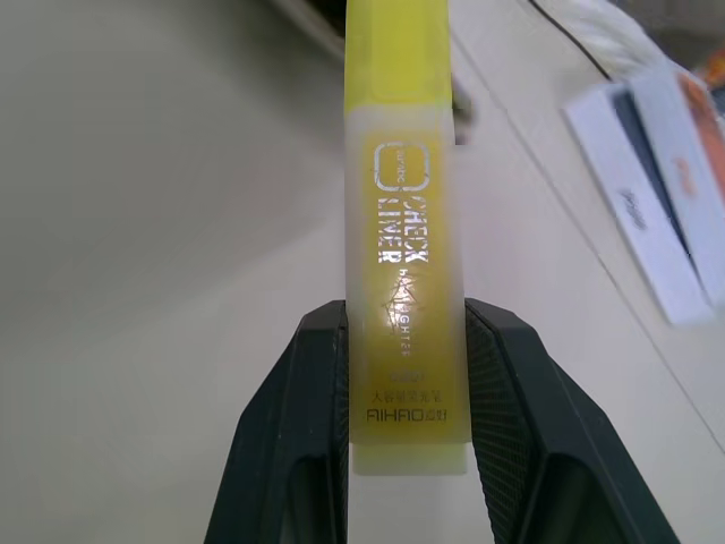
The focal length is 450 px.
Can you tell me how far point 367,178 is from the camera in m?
0.094

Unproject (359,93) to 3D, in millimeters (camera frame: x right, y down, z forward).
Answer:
(1, -39, 97)

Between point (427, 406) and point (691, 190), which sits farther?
point (691, 190)

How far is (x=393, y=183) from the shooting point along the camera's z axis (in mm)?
94

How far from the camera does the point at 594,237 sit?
12.26 inches

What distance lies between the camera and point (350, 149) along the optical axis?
3.79 inches

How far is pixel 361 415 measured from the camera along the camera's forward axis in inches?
3.35

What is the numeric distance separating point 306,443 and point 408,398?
1.16 inches

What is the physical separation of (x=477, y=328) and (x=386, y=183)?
35mm

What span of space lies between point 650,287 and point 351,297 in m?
0.339

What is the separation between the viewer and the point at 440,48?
99 mm

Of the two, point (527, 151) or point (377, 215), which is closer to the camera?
point (377, 215)

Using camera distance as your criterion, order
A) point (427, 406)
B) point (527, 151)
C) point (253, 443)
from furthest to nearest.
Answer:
1. point (527, 151)
2. point (427, 406)
3. point (253, 443)

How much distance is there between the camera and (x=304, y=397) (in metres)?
0.065

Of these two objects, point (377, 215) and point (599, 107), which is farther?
point (599, 107)

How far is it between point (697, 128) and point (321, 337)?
0.387 m

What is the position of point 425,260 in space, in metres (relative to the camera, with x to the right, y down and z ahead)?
(0.014, -0.002, 0.090)

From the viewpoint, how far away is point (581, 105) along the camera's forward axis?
1.055ft

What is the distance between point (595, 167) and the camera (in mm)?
325

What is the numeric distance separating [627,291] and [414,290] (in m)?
0.291

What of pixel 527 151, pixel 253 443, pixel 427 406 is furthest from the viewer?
pixel 527 151

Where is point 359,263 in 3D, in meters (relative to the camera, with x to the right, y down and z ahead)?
(0.001, -0.002, 0.091)

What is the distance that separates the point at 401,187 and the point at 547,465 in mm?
58
